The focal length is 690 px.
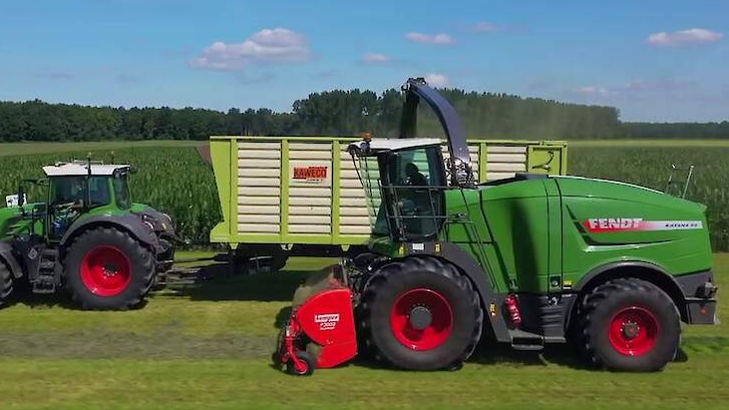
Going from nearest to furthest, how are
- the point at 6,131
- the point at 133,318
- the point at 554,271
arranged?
the point at 554,271, the point at 133,318, the point at 6,131

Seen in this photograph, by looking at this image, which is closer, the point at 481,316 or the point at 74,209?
the point at 481,316

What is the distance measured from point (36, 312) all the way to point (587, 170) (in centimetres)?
821

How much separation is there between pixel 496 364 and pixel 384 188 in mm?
2121

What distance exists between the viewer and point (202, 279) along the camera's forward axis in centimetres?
998

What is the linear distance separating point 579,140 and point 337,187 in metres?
3.49

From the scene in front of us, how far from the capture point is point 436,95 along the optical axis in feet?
23.6

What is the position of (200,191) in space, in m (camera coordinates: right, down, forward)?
(-3.94, -0.34, 16.34)

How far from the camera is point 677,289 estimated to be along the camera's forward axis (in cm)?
698

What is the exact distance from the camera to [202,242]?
51.2ft

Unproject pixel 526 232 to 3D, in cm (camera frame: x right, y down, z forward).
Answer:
(160, 28, 691)

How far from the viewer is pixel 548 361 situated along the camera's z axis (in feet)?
23.6

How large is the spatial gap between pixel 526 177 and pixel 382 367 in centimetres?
253

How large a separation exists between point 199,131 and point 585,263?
315 inches

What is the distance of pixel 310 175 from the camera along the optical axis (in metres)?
9.86

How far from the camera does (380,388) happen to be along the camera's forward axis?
20.5ft

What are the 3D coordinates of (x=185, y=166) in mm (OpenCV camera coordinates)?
(-7591, -1653, 28822)

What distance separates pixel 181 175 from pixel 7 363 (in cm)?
1376

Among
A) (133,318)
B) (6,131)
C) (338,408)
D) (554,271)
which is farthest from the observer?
(6,131)

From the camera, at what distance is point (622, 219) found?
6.89 metres

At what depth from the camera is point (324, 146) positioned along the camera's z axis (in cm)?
987

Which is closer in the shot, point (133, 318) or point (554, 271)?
point (554, 271)

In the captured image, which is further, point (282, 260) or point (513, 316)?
point (282, 260)
